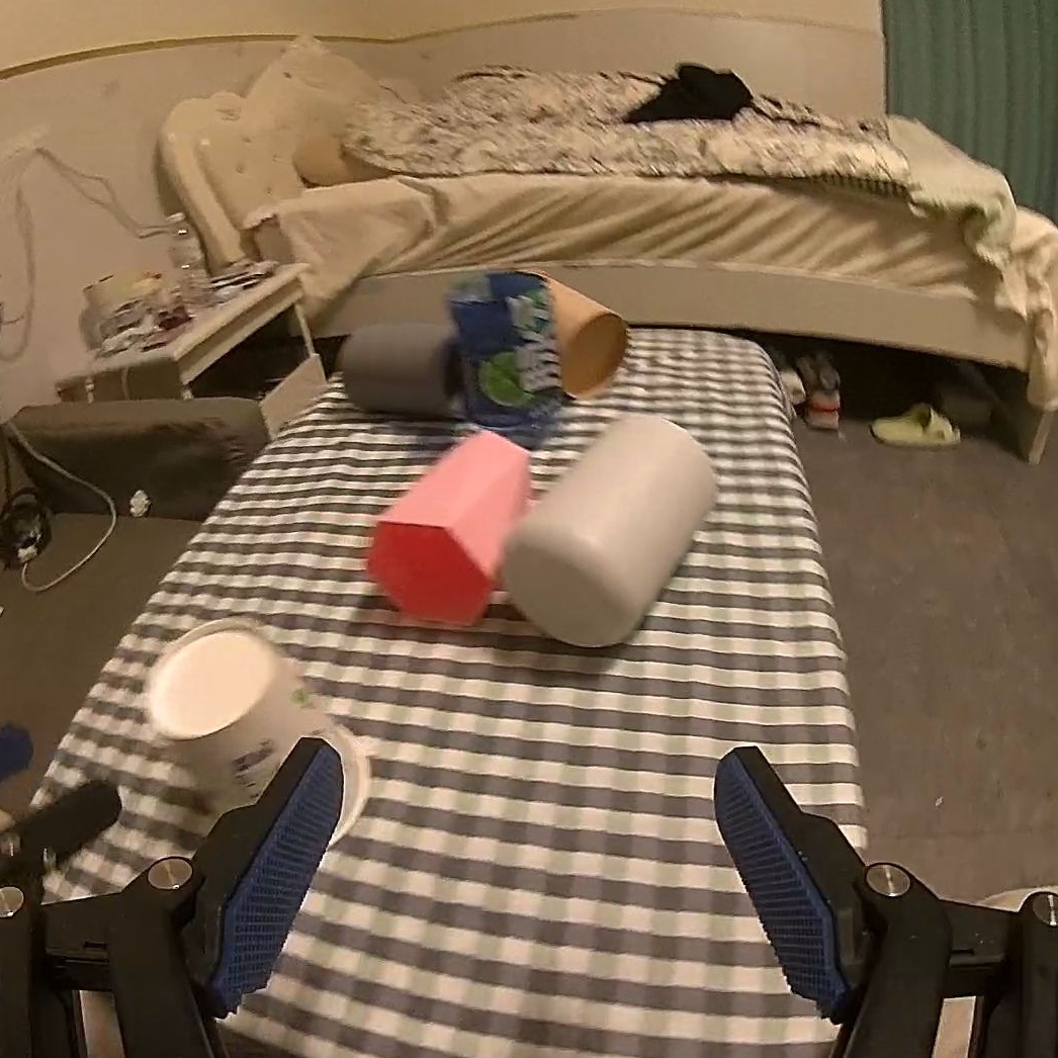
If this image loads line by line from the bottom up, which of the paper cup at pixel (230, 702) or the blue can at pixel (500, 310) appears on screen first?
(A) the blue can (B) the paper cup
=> (B)
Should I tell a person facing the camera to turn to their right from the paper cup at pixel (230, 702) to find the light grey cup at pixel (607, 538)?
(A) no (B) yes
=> (A)
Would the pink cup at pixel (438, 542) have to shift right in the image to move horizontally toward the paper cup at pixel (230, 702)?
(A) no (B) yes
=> (A)
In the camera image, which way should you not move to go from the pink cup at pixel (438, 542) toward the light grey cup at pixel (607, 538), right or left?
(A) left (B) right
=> (A)
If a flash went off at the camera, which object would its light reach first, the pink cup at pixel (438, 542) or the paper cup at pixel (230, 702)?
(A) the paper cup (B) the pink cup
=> (A)
